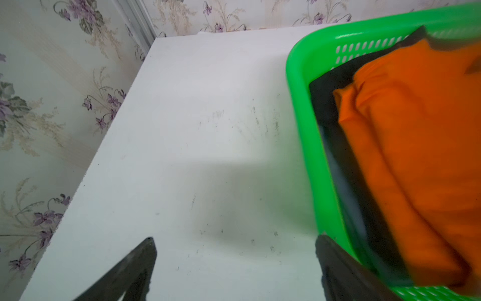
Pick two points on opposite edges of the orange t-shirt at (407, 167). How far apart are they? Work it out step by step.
Physical size ≈ 19.0 cm
Opposite edges: (407, 47), (407, 268)
Size in the image = 268 - 47 = 221 px
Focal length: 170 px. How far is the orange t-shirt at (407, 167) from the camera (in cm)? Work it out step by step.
Depth = focal length * physical size / size in the image = 170 * 19.0 / 221 = 14.6 cm
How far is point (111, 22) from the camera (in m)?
0.36
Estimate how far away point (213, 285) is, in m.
0.18
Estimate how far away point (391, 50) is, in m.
0.18
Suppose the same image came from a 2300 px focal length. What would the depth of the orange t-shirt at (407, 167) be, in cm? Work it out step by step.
Depth = focal length * physical size / size in the image = 2300 * 19.0 / 221 = 197.7 cm
